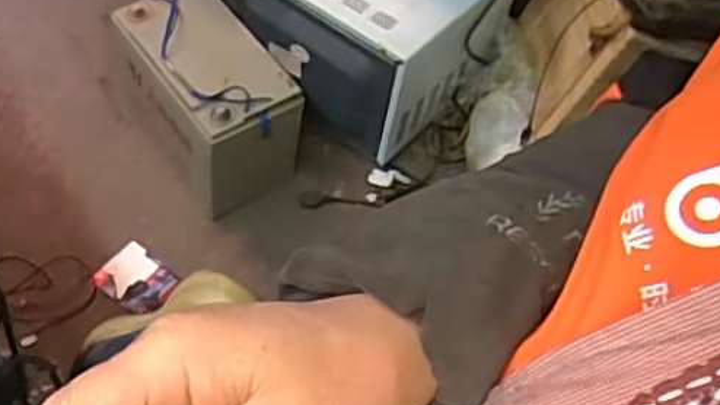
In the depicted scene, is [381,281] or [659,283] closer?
[659,283]

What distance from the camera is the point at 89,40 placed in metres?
1.699

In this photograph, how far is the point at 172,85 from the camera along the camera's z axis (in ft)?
4.431

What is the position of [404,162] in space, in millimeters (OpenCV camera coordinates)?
(72, -69, 1567)

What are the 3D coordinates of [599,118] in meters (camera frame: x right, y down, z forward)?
(0.110, -0.038, 0.430)

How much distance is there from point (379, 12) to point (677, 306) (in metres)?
1.193

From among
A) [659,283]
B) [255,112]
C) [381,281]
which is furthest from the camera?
[255,112]

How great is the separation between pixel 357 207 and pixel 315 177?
0.092 m

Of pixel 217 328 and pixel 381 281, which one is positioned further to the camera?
pixel 381 281

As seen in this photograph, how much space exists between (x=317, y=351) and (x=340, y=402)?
0.018 meters

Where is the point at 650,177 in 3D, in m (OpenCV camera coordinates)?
(0.084, -0.006, 0.271)

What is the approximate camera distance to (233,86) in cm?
131.8

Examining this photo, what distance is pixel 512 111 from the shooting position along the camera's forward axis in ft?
4.916

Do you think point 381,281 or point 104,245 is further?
point 104,245

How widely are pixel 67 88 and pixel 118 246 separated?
0.399 m

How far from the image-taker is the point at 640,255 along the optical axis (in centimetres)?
25.7

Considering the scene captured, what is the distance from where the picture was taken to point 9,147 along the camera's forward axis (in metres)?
1.469

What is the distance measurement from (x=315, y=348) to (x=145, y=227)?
1.192m

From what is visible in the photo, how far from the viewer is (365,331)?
0.935 ft

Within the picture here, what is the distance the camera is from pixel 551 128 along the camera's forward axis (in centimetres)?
138.8

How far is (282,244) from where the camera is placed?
1468mm

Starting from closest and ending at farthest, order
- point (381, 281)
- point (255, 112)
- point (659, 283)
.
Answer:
point (659, 283) < point (381, 281) < point (255, 112)
